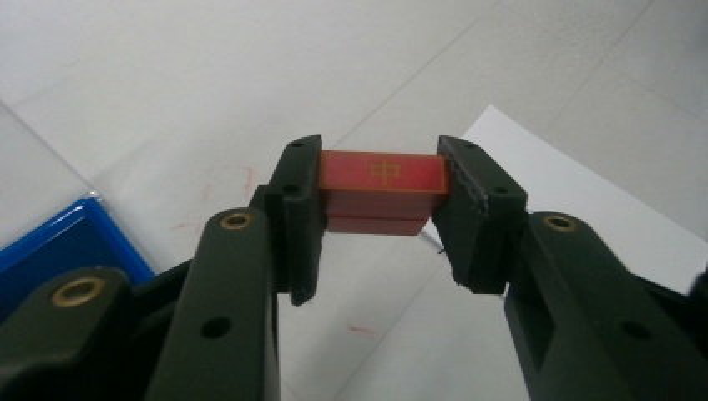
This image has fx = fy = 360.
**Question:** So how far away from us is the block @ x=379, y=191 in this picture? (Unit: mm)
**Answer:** 100

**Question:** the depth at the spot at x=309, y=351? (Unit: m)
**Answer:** 0.171

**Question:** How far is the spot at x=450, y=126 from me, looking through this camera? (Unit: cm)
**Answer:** 23.4

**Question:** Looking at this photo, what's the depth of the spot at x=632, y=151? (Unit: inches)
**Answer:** 9.2

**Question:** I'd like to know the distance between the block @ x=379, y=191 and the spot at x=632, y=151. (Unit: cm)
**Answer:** 22.2

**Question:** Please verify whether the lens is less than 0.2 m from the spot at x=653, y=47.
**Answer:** No

